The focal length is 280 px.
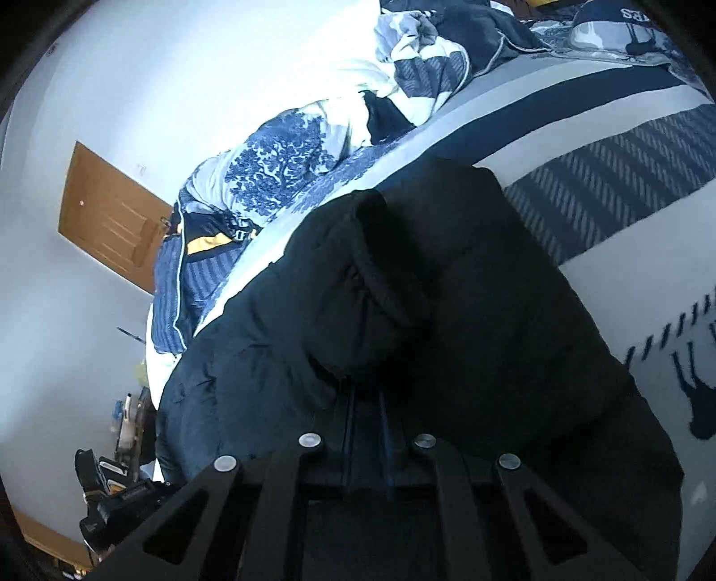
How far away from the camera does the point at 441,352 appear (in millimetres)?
117

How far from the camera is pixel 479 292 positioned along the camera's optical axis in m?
0.12

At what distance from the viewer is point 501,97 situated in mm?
260

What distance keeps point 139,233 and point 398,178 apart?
228.5cm

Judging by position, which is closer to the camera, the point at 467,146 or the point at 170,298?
the point at 467,146

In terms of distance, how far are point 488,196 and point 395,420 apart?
14.3cm

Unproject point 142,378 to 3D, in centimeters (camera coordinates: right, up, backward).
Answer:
(-142.8, -41.1, -133.1)

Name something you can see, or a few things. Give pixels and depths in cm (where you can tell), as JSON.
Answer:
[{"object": "white wall", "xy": [178, 67]}, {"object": "wooden door", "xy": [112, 214]}, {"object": "rumpled tree-print duvet", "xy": [278, 165], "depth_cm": 53.4}]

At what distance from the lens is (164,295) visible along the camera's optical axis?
2.410ft

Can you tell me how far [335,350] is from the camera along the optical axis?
0.385 feet

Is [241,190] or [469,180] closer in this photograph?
[469,180]

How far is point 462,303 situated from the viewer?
120mm

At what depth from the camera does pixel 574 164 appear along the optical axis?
0.502 ft

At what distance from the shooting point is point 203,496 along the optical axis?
49 millimetres

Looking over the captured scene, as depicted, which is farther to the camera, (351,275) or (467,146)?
(467,146)

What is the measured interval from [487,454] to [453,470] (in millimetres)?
48

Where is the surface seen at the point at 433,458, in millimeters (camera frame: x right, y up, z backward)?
(19, -39, -66)

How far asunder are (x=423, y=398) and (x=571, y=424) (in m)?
0.07
